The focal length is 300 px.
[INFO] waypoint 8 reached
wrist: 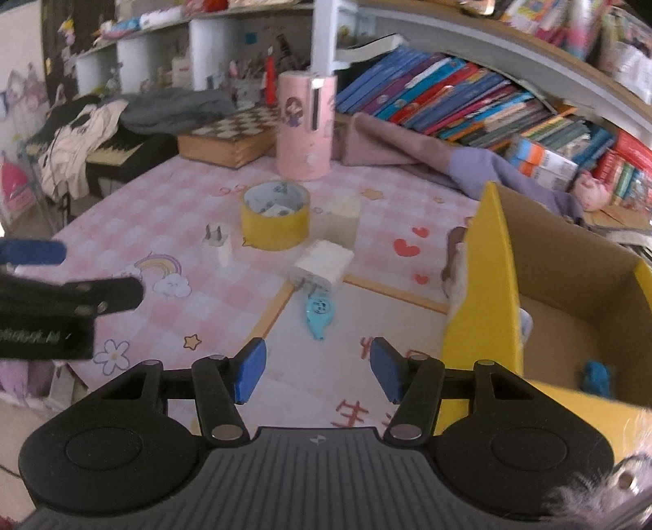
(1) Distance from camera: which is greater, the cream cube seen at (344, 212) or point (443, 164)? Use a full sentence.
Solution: Between the cream cube seen at (344, 212) and point (443, 164), the more distant from the lens is point (443, 164).
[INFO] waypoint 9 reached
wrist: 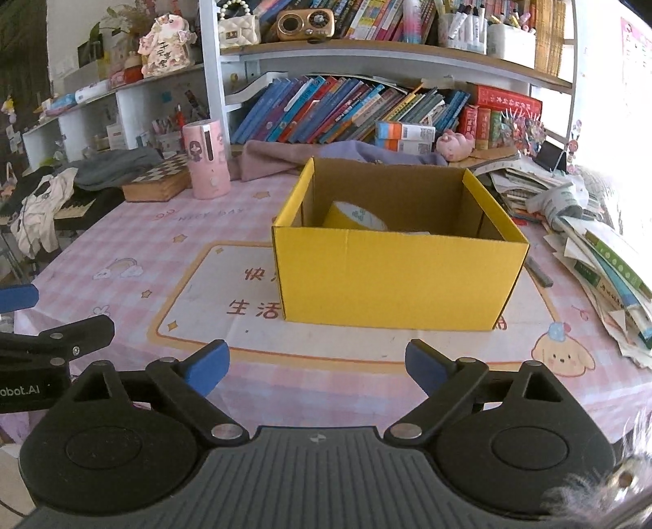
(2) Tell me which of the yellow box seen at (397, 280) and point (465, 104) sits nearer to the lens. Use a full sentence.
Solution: Depth-wise, of the yellow box seen at (397, 280) and point (465, 104), the nearer is the yellow box seen at (397, 280).
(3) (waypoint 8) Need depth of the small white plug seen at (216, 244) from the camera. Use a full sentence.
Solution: The small white plug seen at (216, 244) has a depth from the camera of 299 millimeters.
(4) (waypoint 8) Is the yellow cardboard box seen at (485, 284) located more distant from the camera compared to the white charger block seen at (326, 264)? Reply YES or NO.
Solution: NO
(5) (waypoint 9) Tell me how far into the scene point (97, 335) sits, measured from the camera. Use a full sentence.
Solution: The image puts point (97, 335) at a depth of 140 millimeters.
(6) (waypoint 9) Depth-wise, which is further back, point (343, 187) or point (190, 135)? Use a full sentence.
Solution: Measured from the camera, the farther of point (343, 187) and point (190, 135) is point (190, 135).
